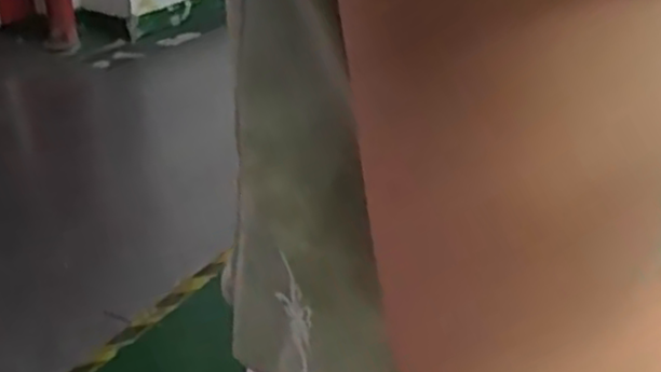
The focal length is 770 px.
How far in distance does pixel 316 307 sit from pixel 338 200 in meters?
0.05

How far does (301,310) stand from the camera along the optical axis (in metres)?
0.32

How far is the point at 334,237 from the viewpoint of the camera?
29.7cm

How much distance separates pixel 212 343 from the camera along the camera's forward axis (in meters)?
1.55

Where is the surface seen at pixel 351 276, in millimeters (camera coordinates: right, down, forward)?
(8, 36, 298)

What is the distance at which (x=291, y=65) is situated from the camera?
10.95 inches

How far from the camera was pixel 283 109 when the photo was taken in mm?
289

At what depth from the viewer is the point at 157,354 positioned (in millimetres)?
1606

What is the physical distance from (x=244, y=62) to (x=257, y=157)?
0.125 feet

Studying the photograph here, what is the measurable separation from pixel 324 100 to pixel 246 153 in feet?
0.16

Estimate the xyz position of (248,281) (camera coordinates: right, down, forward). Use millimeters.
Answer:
(-36, 43, 342)

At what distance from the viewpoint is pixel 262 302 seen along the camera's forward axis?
0.34m

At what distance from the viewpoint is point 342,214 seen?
0.960 feet

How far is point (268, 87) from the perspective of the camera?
0.956 feet

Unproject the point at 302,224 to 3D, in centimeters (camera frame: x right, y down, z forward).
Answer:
(-1.1, 1.6, 30.5)
